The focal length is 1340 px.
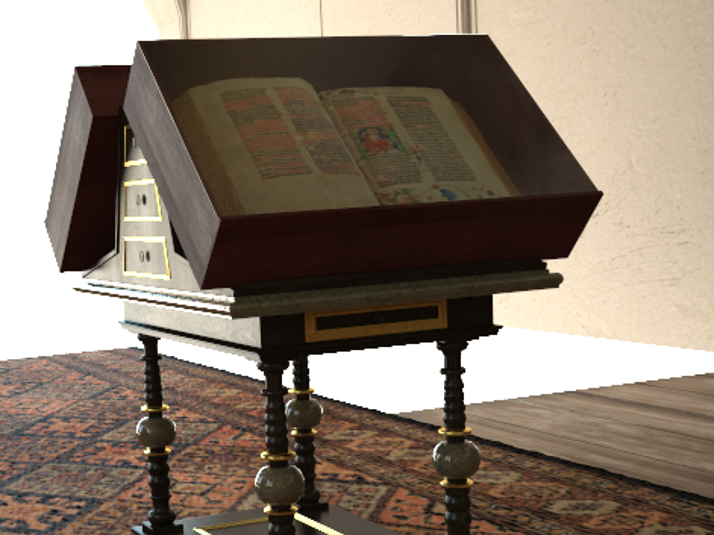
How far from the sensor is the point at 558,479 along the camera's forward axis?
21.7ft

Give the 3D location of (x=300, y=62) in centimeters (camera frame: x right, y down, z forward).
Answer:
(-18, -63, 426)

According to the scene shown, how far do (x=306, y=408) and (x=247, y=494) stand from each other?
50.6 inches

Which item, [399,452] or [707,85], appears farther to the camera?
[707,85]

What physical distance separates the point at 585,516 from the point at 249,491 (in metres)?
1.66

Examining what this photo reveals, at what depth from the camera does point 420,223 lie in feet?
13.0

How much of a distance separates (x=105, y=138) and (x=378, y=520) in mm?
2211

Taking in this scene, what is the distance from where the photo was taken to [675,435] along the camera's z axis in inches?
304

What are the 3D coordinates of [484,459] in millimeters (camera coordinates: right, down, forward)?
(668, 1017, 7151)

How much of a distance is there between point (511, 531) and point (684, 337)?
6.11 metres

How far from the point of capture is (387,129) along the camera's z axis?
4135 mm

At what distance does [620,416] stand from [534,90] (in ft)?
17.4

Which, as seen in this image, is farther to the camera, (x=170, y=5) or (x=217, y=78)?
(x=170, y=5)

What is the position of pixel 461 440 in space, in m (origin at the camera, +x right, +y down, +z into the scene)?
(0.34, 0.56, 4.39)

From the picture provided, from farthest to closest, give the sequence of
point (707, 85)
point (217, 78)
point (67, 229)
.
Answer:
point (707, 85), point (67, 229), point (217, 78)

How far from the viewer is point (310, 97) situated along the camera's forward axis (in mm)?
4142

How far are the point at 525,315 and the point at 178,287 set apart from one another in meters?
9.43

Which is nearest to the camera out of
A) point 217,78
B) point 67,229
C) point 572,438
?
point 217,78

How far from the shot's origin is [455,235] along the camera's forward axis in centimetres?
405

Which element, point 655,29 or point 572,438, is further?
point 655,29

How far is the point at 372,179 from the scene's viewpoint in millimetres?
3939

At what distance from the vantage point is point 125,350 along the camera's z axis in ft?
42.6

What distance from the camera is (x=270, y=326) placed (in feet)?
13.1
